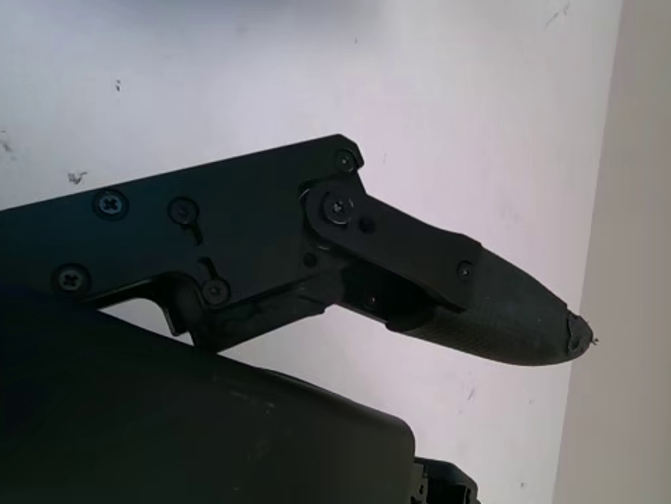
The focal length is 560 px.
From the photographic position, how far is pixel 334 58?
28.0cm

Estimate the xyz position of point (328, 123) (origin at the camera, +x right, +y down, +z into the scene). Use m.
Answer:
(-0.003, -0.063, 0.275)

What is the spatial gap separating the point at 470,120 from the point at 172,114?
246 millimetres

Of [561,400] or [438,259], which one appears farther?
[561,400]

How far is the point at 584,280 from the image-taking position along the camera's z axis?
602mm

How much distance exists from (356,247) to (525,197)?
42.1cm

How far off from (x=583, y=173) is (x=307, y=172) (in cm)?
58.5

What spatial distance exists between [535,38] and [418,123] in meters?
0.230

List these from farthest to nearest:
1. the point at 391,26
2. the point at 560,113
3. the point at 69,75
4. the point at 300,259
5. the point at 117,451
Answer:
the point at 560,113
the point at 391,26
the point at 69,75
the point at 300,259
the point at 117,451

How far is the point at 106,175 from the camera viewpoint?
0.189 m

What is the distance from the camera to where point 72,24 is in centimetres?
18.3

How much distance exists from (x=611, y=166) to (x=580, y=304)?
0.175 meters

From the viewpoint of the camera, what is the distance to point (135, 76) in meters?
0.198

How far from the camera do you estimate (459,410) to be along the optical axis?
1.260 ft

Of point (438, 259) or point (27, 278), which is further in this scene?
point (438, 259)

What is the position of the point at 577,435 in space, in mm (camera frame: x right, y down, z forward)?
(252, 191, 547)

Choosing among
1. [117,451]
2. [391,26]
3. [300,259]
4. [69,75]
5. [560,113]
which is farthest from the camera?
[560,113]

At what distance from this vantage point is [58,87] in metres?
0.179

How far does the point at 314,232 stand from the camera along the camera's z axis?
8.3 centimetres

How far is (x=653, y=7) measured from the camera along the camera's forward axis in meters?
0.694

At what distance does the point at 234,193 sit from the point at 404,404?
0.909 feet

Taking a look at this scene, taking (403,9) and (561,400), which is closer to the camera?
(403,9)

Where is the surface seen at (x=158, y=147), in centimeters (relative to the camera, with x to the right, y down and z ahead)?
(-6.2, -3.7, 20.3)
